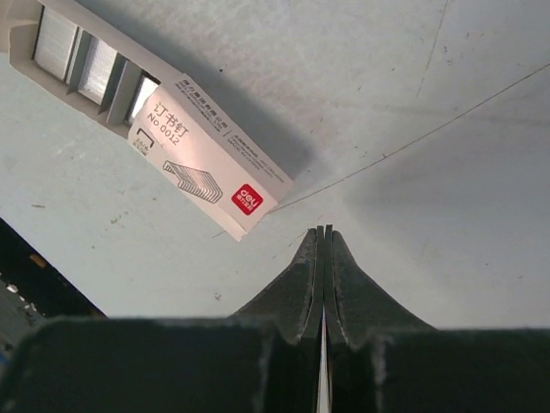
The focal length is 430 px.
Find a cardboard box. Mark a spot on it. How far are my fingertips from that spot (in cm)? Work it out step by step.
Where the fingertips would meet: pixel (323, 237), depth ≈ 14.9 cm
Cardboard box: pixel (184, 133), depth ≈ 13.8 cm
Forward = object depth - fingertip depth = 13.8 - 14.9 = -1.1 cm
Right of the fingertips ≈ -4.5 cm
Down from the fingertips ≈ -3.5 cm
Distance = √(forward² + right² + down²) = √((-1.1)² + (-4.5)² + (-3.5)²) = 5.8 cm
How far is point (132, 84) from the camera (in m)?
0.14
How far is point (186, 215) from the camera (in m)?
0.18
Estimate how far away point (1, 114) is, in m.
0.17
